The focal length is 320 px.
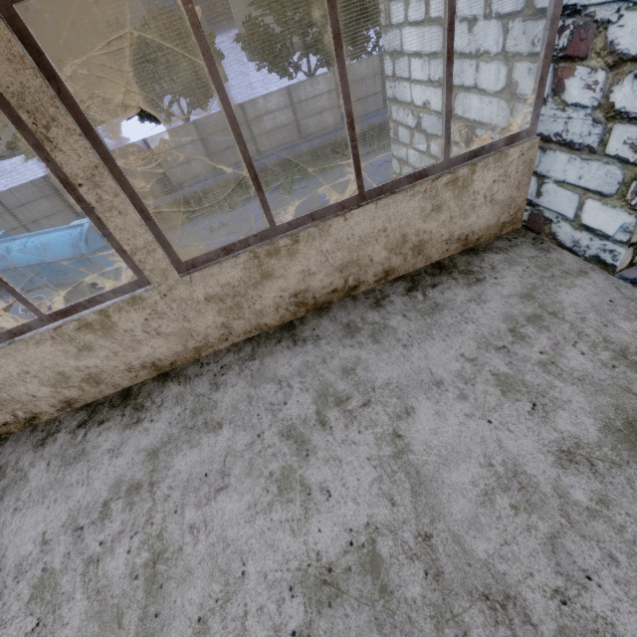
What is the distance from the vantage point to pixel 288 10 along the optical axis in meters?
17.7

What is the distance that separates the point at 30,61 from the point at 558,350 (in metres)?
3.29

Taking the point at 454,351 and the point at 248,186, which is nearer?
the point at 454,351

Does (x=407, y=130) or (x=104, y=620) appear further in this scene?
(x=407, y=130)

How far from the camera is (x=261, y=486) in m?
1.96

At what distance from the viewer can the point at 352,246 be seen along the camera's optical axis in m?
2.64

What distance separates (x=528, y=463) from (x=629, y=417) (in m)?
0.62

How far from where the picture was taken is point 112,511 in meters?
2.08

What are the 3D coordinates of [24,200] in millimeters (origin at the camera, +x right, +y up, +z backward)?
(-16607, 6660, -17984)

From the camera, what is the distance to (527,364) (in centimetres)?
208

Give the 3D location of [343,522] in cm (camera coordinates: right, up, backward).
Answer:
(14, -110, -171)

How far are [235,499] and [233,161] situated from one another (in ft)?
71.1

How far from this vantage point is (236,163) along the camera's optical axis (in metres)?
20.1

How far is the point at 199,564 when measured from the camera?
1.74m

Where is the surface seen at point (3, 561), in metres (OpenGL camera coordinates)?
(-2.00, -1.54, -2.02)

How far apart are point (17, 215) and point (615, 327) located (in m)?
25.9

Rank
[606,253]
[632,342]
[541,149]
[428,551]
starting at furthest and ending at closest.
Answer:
1. [541,149]
2. [606,253]
3. [632,342]
4. [428,551]

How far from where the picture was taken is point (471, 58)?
112 inches

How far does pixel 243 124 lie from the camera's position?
19.0 metres

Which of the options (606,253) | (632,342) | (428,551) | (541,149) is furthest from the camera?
(541,149)

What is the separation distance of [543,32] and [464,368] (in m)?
2.30

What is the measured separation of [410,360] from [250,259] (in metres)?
1.42

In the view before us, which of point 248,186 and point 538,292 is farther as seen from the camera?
point 248,186
